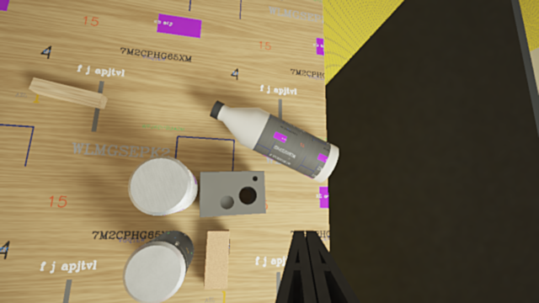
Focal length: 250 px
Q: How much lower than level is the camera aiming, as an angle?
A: 74 deg
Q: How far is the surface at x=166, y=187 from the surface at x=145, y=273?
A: 10 cm
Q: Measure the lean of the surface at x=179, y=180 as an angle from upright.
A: 90 deg
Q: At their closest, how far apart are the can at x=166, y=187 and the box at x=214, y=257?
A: 5 cm
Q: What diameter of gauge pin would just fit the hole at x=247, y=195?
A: 3 cm
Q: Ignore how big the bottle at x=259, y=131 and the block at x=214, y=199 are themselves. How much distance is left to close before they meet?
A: 3 cm
